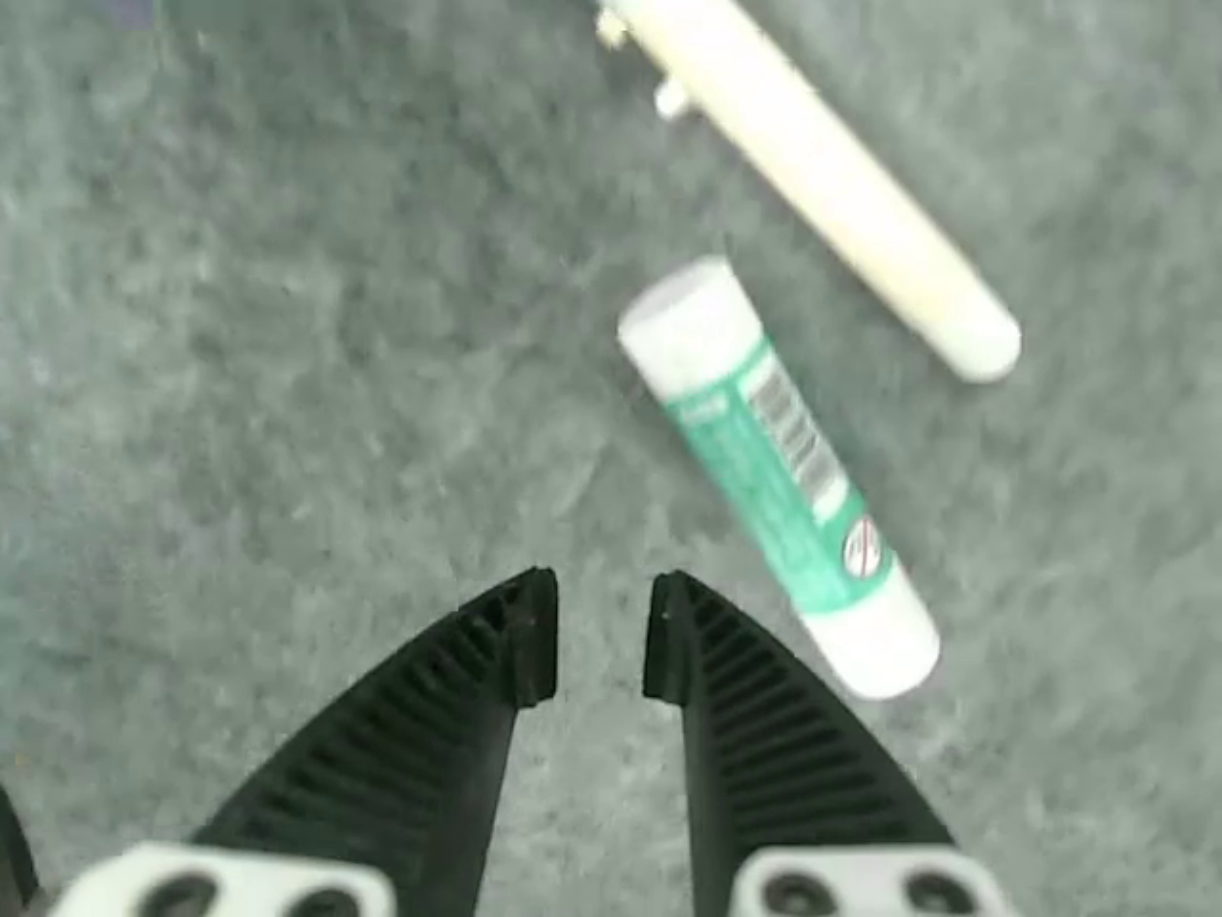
Let's figure out how wide the white glue stick located at column 697, row 344 is. No need to be exact. Say it as you would aloud.
Answer:
Two centimetres
Checking: how far is the white glue stick located at column 697, row 344 from my camera right now? No need to be exact. Say it as you would aloud.
Answer:
Thirteen centimetres
What length does the white glue stick located at column 697, row 344 have? No need to be exact. Say it as you would aloud.
Answer:
Eight centimetres
